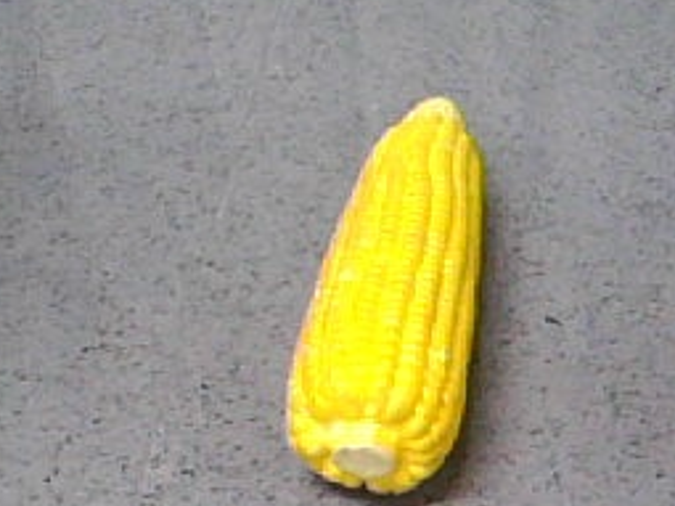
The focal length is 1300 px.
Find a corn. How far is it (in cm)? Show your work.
Location: (377, 377)
Opposite edges: (318, 282), (476, 304)
Span in pixels = √((476 - 318)² + (304 - 282)²) = 160 px
Actual span ≈ 4.8 cm
Distance from the camera = focal length × actual span / span in pixels = 1300 × 4.8 / 160 = 39.0 cm
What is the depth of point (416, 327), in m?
0.372
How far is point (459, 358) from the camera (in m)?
0.379
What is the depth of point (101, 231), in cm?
48.1
